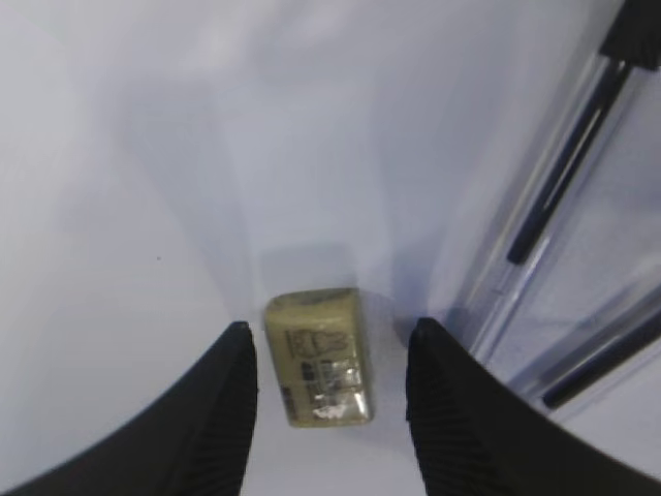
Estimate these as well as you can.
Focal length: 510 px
<question>Say whether the pen at column 563, row 197 is less than 2.5 centimeters from the pincer tips. Yes or no?</question>
<answer>No.</answer>
<question>how far sideways is the eraser at column 318, row 354 from the tool tip
(in centimetres)</question>
<answer>Left: 0.2 centimeters.</answer>
<question>In the gripper's frame of reference, is the eraser at column 318, row 354 up or down from the jaws' axis, and how much in centimetres?</question>
<answer>Down: 0.3 centimeters.</answer>
